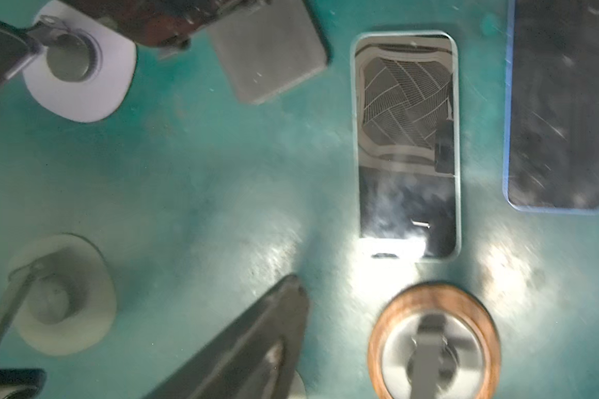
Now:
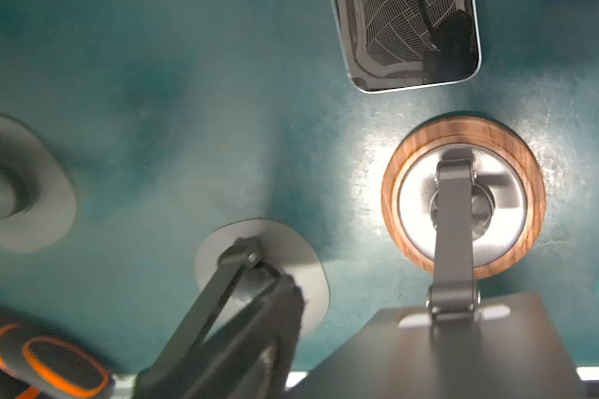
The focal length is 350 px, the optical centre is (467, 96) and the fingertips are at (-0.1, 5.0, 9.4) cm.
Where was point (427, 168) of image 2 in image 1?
[408, 326]
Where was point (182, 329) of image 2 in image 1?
out of view
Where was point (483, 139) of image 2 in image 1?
[455, 307]
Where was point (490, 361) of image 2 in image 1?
out of view
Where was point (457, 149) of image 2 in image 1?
[434, 315]
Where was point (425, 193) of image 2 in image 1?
[404, 349]
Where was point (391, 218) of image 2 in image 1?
[373, 365]
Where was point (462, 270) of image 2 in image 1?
out of view
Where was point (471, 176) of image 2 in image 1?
[442, 339]
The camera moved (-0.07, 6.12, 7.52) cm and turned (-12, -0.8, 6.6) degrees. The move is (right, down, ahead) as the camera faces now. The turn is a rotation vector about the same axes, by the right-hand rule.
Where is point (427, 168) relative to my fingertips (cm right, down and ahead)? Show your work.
Same point in image 1: (408, 326)
Lens distortion: small, but non-square pixels can throw off triangulation
Estimated depth ≈ 18.4 cm
Right of the camera ≈ -2.1 cm
Down from the camera ≈ 3.5 cm
Offset = (right, down, depth) - fingertips = (-2.1, 3.5, 18.4) - (-0.1, 5.0, 9.4) = (-2.0, -1.5, 9.0) cm
Would the fingertips close on that exact spot? no
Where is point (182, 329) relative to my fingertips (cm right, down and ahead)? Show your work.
Same point in image 1: out of view, so can't triangulate
Estimated depth ≈ 16.9 cm
Right of the camera ≈ -13.9 cm
Down from the camera ≈ 10.6 cm
Offset = (right, down, depth) - fingertips = (-13.9, 10.6, 16.9) - (-0.1, 5.0, 9.4) = (-13.8, 5.6, 7.5) cm
Would the fingertips close on that exact spot? no
